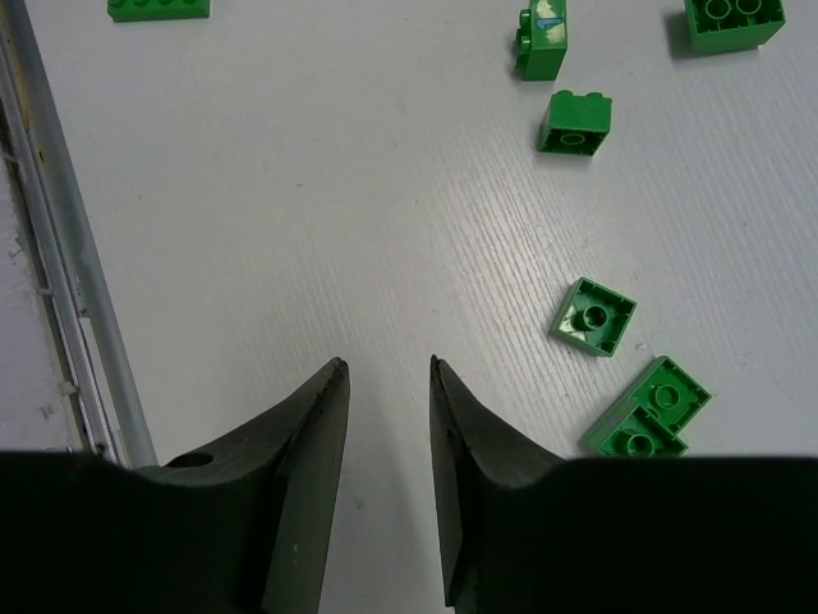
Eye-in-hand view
Would pulling the lime green lego near (543, 22) to the right bring it closer to the centre of the photo?
=> no
If a zoomed-in crop is centered on the lime green lego near (543, 22) and I want it on the green brick near (722, 24) instead, which way do I slide the crop, left or right?
=> right
